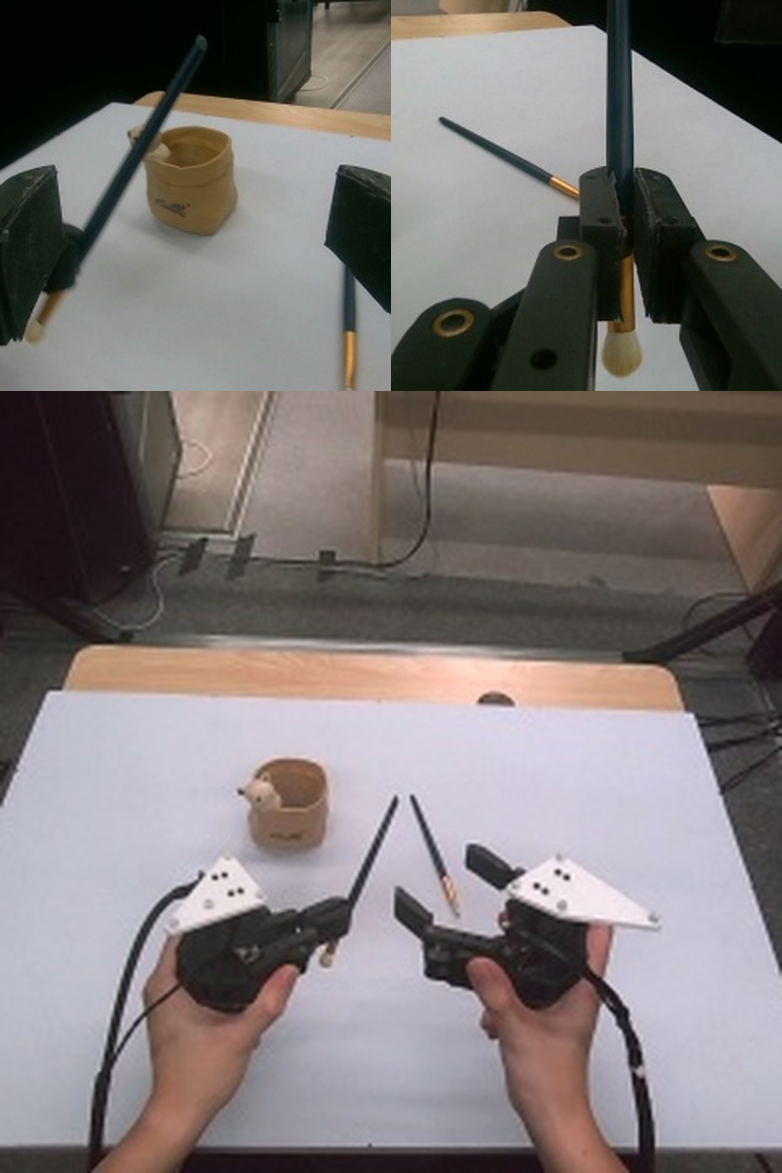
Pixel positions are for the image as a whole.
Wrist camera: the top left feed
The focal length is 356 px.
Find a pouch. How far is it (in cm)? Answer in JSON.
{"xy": [189, 178], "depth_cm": 28.5}
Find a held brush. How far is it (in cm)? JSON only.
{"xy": [140, 153], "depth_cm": 14.7}
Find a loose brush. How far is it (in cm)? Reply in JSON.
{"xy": [347, 325], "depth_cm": 22.6}
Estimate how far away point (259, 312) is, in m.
0.25
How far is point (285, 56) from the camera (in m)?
1.66
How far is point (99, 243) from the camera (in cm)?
34.6
